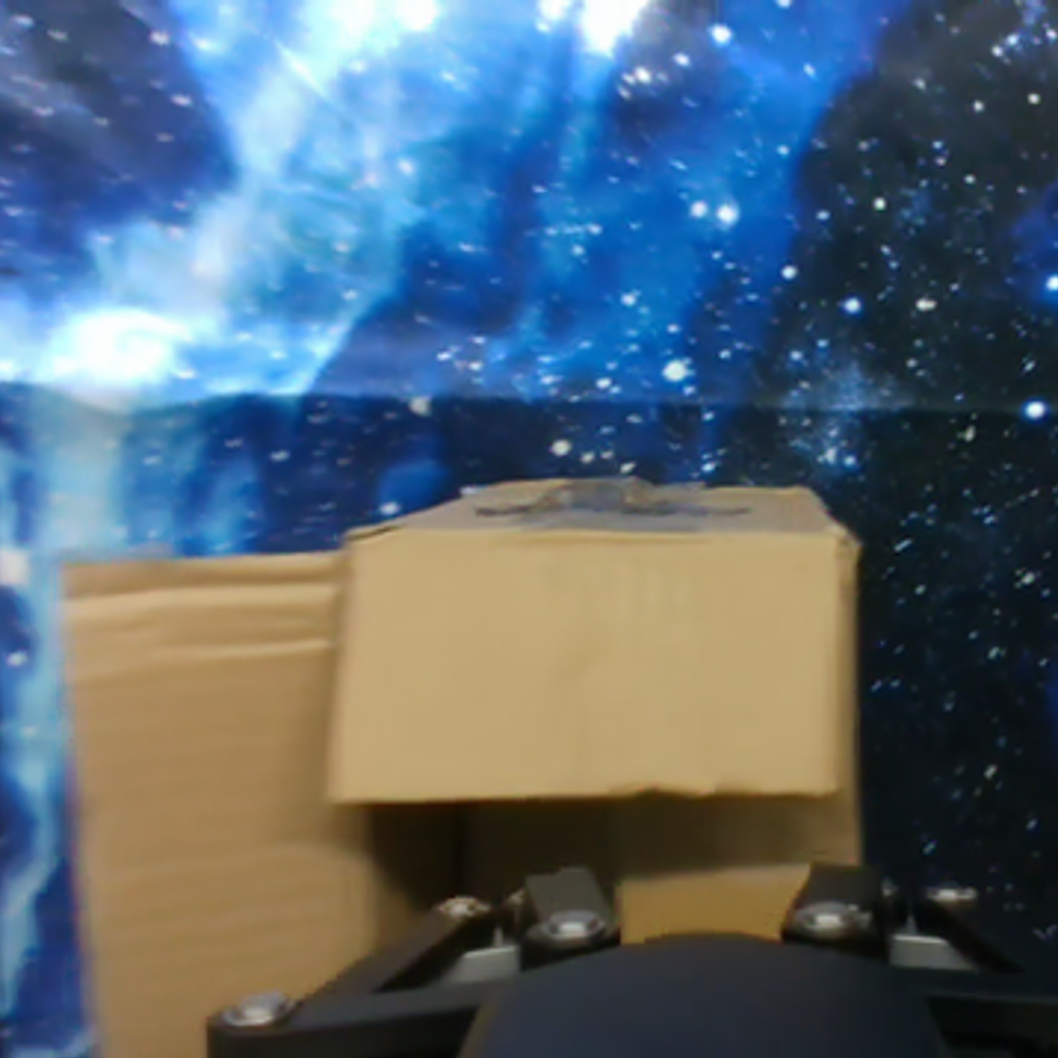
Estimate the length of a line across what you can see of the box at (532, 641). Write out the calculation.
Real size: about 10.2 cm
Edges: (344, 641), (852, 641)
Apparent size = 852 - 344 = 508 px
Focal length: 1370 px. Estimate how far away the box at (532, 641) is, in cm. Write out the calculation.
Depth = focal length * real size / apparent size = 1370 * 10.2 / 508 = 27.5 cm
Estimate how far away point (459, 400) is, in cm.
41.9
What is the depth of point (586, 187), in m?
0.41
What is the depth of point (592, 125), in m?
0.41
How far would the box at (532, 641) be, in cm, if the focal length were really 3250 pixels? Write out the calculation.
Depth = focal length * real size / apparent size = 3250 * 10.2 / 508 = 65.3 cm
